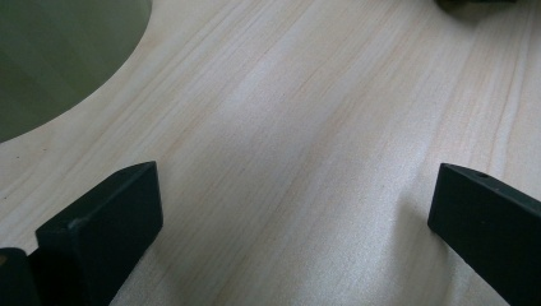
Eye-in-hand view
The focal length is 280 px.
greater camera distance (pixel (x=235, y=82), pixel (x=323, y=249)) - Pixel (x=235, y=82)
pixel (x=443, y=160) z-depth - 10.9 cm
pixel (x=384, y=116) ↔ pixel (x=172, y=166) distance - 9.0 cm
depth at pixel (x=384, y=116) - 11.8 cm
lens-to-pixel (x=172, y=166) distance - 10.7 cm
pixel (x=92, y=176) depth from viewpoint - 10.5 cm
